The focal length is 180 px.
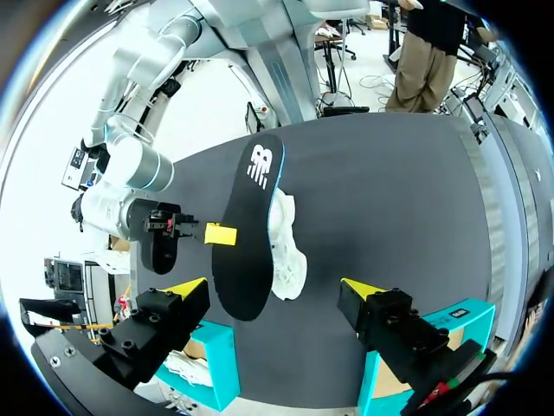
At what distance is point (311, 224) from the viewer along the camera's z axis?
1.589ft

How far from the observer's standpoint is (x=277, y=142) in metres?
0.229

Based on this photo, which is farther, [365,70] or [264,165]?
[365,70]

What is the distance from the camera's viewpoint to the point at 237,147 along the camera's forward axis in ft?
2.072

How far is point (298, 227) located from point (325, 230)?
73 millimetres

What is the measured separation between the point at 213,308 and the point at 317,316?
330mm

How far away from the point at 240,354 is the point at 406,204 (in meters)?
0.674

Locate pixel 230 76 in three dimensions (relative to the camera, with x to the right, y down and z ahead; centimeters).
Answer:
(-66.1, -200.1, 209.7)

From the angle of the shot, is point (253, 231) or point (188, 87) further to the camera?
point (188, 87)

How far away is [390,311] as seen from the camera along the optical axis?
0.055 m

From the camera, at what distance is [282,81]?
641 millimetres

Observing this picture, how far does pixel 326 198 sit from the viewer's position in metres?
0.488

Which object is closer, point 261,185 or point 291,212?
point 261,185

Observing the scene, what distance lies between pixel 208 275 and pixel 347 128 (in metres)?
0.659

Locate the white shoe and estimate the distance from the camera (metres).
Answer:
(287, 252), 0.398 metres

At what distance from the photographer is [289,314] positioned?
44.3 cm

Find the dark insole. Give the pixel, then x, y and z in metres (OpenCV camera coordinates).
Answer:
(247,233), at (-0.036, 0.027, 0.232)

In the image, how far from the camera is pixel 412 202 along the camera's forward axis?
405 millimetres

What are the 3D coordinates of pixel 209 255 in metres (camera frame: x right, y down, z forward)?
(-0.219, 0.141, 0.565)
